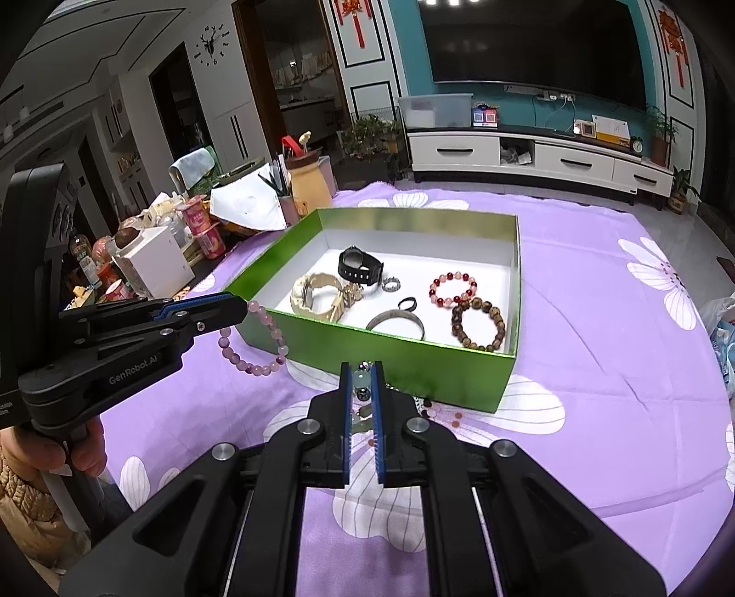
What's the camera depth reading for pixel (293, 76)?
I'd say 3.15 m.
Now determine: pixel (370, 296) or pixel (550, 106), which is farther from the camera?
Pixel (550, 106) lies farther out.
depth of pixel (477, 145)
Close to 1.51 m.
Compare the depth of pixel (318, 270) and pixel (532, 318); which is closer to the camera?
Should be pixel (532, 318).
